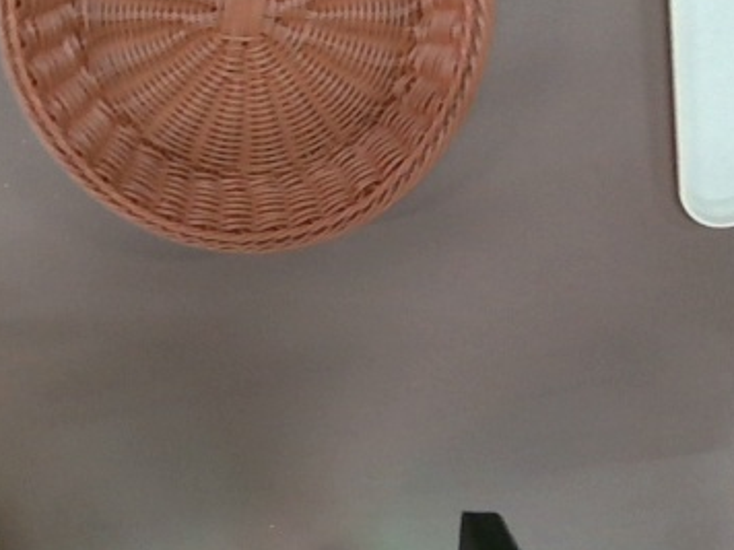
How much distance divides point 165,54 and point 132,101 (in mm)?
39

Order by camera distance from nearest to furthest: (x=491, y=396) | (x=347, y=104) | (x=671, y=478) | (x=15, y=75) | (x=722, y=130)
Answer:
(x=15, y=75) → (x=347, y=104) → (x=722, y=130) → (x=491, y=396) → (x=671, y=478)

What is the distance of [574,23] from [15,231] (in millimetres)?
413

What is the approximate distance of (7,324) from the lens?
58.8cm

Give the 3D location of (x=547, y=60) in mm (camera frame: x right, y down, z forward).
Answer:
(119, -143, 544)

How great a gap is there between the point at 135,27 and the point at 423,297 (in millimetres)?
281

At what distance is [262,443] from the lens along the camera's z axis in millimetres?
649

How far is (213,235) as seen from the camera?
0.515 metres

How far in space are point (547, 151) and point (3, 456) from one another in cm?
49.1

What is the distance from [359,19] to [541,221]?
0.647ft

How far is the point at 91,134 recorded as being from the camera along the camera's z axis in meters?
0.502

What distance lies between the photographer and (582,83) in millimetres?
553

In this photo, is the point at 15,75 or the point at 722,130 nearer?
the point at 15,75

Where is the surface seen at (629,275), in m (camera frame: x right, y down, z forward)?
(0.193, 0.000, 0.613)

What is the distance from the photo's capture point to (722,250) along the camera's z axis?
0.612 meters

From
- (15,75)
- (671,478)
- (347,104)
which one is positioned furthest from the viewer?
(671,478)

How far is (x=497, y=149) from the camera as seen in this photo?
22.29 inches

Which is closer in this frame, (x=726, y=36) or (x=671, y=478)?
(x=726, y=36)

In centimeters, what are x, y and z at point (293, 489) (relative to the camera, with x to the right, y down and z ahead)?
(-6.2, 18.0, 67.0)

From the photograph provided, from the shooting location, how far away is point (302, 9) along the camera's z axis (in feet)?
1.648

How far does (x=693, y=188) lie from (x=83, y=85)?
0.426 meters

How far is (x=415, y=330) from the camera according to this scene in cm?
61.9
